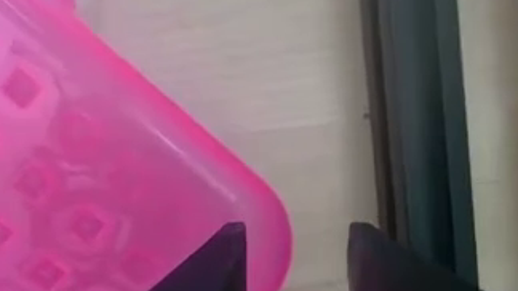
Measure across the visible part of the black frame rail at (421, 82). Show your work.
Physical size ≈ 2.5 cm
Endpoints: (369, 87), (463, 79)
Size in the image = √((463 - 369)² + (87 - 79)²) = 94 px
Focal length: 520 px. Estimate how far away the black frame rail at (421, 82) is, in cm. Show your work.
Depth = focal length × physical size / size in the image = 520 × 2.5 / 94 = 13.8 cm
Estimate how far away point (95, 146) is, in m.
0.131
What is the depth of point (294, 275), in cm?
14.9
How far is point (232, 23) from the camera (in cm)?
14.6
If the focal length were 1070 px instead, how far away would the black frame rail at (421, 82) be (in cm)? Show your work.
Depth = focal length × physical size / size in the image = 1070 × 2.5 / 94 = 28.5 cm
